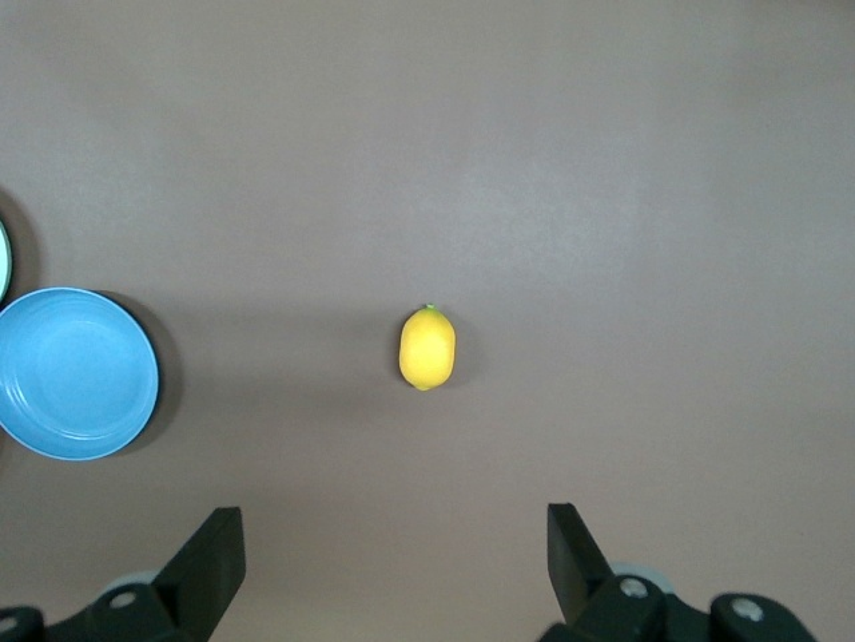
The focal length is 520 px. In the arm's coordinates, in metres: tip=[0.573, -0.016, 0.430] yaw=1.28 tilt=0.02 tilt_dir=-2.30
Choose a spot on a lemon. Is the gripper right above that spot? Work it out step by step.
Lemon: at (425, 360)
Going straight down, the gripper lands at: (424, 342)
Offset right in the image ~ 0.000 m
Offset up in the image ~ -0.019 m
Image right, in the arm's axes = (cos(yaw), sin(yaw)) = (cos(1.28), sin(1.28)) = (0.287, 0.958)
Image up, in the arm's axes = (-sin(yaw), cos(yaw)) = (-0.958, 0.287)
Move = offset right * image right + offset up * image up = 0.000 * (0.287, 0.958) + (-0.019) * (-0.958, 0.287) = (0.018, -0.005) m
Goal = tip + move = (0.573, -0.016) + (0.018, -0.005) = (0.591, -0.021) m
Length of the move = sqrt(0.018**2 + (-0.005)**2) = 0.019 m
Lined up (within 0.02 m)? 0.019 < 0.02, so yes
